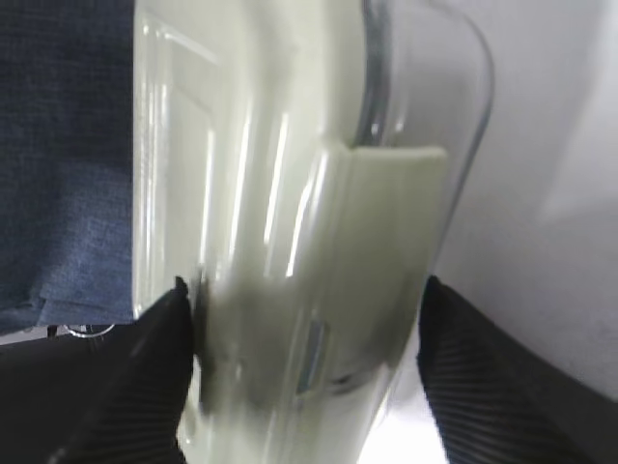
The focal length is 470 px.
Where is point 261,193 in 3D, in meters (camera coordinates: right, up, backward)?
(-0.009, 0.004, -0.086)

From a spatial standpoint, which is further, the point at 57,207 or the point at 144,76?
the point at 57,207

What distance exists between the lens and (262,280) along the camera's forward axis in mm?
91

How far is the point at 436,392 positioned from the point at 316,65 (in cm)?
7.7

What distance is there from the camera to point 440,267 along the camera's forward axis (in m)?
0.134

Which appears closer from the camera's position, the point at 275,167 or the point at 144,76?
the point at 275,167

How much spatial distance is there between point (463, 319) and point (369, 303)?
21 millimetres

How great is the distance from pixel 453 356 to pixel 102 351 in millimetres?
68

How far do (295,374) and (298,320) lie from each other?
0.013 metres

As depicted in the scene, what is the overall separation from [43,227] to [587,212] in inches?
7.61

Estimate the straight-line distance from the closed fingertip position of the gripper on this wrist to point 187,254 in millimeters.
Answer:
34

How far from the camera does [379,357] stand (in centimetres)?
10.1

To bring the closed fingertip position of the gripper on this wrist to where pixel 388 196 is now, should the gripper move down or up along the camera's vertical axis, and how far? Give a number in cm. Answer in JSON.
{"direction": "up", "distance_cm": 2.8}

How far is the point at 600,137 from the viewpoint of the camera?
9.5cm

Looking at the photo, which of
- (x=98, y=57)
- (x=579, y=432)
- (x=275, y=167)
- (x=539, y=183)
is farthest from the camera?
(x=98, y=57)

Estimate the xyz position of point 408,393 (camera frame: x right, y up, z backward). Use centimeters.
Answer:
(3.1, -5.7, -15.0)

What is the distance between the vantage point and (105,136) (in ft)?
0.593

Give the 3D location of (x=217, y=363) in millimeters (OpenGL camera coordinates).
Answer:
(-21, -33, -104)

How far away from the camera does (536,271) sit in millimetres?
109

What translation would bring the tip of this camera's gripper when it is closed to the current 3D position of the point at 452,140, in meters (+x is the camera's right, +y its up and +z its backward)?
(0.037, 0.044, 0.000)

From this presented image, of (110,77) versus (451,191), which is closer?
(451,191)

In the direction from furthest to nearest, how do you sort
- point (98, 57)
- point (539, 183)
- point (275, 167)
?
point (98, 57) > point (539, 183) > point (275, 167)

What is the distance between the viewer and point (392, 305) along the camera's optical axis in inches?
3.76

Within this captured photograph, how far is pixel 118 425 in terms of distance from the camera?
2.89 inches

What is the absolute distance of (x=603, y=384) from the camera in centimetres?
9.9

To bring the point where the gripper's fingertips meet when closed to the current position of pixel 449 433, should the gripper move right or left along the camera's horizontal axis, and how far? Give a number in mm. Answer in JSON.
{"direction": "right", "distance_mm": 30}

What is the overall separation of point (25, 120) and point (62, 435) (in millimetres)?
138
